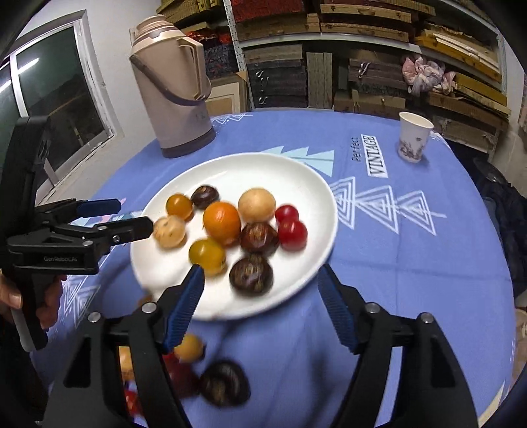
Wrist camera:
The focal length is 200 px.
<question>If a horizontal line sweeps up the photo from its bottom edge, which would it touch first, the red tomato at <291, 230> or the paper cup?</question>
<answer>the red tomato</answer>
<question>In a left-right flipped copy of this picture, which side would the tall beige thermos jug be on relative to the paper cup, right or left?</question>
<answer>right</answer>
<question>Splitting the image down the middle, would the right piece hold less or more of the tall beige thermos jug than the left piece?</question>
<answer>less</answer>
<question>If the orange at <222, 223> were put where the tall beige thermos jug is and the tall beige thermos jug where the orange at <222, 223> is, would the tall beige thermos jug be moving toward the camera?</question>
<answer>yes</answer>
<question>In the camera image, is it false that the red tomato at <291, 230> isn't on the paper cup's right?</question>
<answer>no</answer>
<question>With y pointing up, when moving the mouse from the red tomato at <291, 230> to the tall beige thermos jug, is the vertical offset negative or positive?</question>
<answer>positive</answer>
